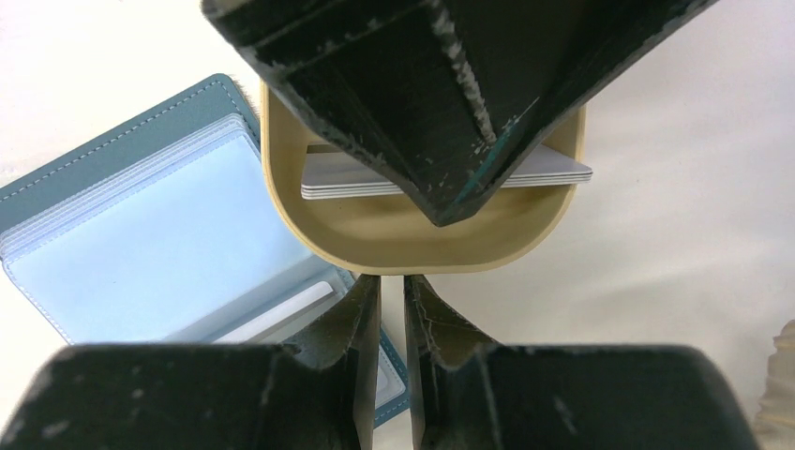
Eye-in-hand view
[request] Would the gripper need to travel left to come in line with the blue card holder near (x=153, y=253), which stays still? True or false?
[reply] True
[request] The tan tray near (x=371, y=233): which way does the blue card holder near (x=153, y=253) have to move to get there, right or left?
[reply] right
